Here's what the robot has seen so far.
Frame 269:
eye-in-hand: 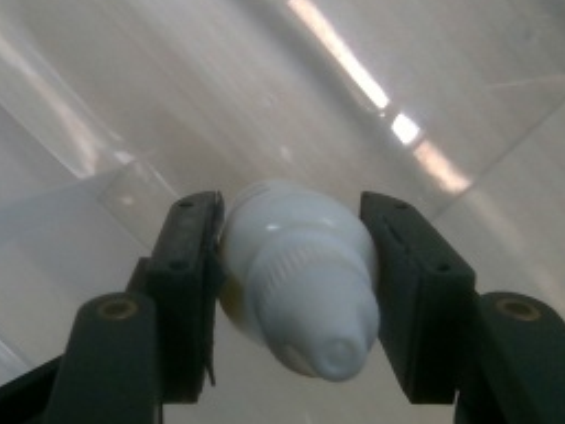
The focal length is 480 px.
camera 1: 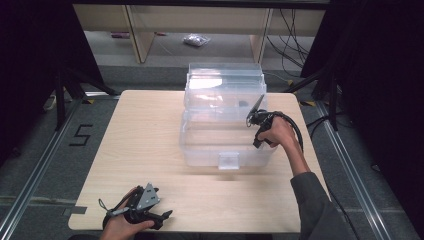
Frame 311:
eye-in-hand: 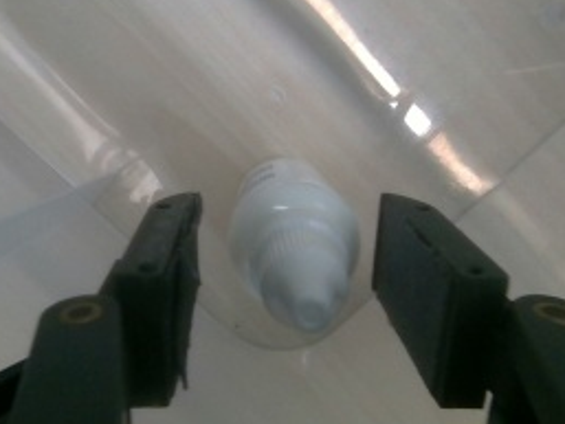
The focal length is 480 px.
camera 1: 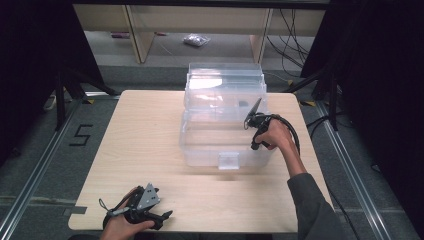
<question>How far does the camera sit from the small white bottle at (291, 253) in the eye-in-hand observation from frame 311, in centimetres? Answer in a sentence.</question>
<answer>The distance from the camera to the small white bottle at (291, 253) in the eye-in-hand observation from frame 311 is 8.0 cm.</answer>
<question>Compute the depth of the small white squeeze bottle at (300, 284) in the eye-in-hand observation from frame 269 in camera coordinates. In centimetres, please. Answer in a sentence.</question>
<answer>The distance between the lens and the small white squeeze bottle at (300, 284) in the eye-in-hand observation from frame 269 is 7.3 cm.</answer>
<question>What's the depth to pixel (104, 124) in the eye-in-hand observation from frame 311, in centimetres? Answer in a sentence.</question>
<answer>Pixel (104, 124) in the eye-in-hand observation from frame 311 is at a depth of 15.1 cm.</answer>
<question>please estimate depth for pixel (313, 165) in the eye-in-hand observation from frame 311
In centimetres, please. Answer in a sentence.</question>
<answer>The camera sees pixel (313, 165) in the eye-in-hand observation from frame 311 at a depth of 16.0 cm.</answer>
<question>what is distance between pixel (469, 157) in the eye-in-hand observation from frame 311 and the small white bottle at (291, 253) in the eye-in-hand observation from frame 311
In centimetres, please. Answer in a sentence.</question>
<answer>The real-world distance between pixel (469, 157) in the eye-in-hand observation from frame 311 and the small white bottle at (291, 253) in the eye-in-hand observation from frame 311 is approximately 10.5 cm.</answer>
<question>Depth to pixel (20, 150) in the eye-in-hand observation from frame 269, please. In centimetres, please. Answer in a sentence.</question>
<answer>Looking through the camera, pixel (20, 150) in the eye-in-hand observation from frame 269 is about 16.4 cm away.</answer>
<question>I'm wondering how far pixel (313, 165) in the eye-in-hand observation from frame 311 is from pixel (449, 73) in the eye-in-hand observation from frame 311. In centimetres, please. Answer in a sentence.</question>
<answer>Measured in 3D, the distance from pixel (449, 73) in the eye-in-hand observation from frame 311 to pixel (313, 165) in the eye-in-hand observation from frame 311 is 5.2 cm.</answer>
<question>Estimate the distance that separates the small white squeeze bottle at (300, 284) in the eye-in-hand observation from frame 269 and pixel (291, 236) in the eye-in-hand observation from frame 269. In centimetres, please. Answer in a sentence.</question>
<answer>As the crow flies, the small white squeeze bottle at (300, 284) in the eye-in-hand observation from frame 269 to pixel (291, 236) in the eye-in-hand observation from frame 269 is 1.0 cm.</answer>
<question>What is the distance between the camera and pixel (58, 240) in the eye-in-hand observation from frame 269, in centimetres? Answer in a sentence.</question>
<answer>As far as I can tell, pixel (58, 240) in the eye-in-hand observation from frame 269 is 17.2 cm from the camera.</answer>
